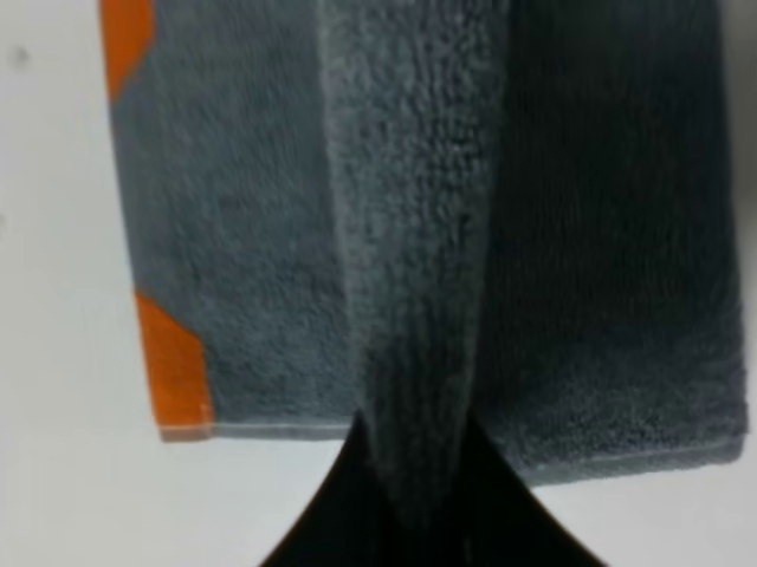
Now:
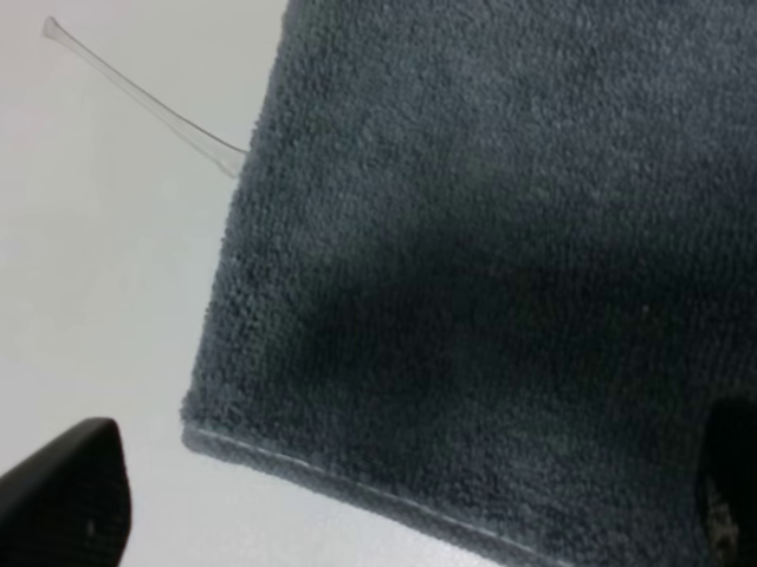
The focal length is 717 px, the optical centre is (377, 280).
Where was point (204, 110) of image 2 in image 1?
out of view
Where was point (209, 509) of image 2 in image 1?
[45, 483]
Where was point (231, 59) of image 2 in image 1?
out of view
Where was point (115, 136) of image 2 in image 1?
out of view
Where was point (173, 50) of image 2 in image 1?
out of view
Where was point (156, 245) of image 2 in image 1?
out of view
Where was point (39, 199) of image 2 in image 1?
out of view
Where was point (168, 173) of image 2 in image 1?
out of view
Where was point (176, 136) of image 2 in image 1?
out of view
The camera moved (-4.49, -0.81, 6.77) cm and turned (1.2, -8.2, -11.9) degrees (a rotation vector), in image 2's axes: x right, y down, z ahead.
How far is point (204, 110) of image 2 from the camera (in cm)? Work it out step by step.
Match in image 1: out of view, so can't triangulate
Depth by eye ≈ 19.5 cm
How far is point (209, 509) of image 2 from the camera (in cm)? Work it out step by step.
Match in image 1: (45, 483)
Lens distortion: small
With the camera's turn undone = (45, 483) rotated by (-1.2, 8.2, 11.9) degrees = (127, 428)
Shift in x = 127 - 209 = -82 px
Pixels from centre = 127 - 377 = -250 px
Depth = (focal length · move right - pixels from centre · move ahead) / shift = (717 · (-4.49) - (-250) · 6.77) / (-82) = (-3219.33 - (-1692.5)) / (-82) = -1526.83 / (-82) = 18.6 cm
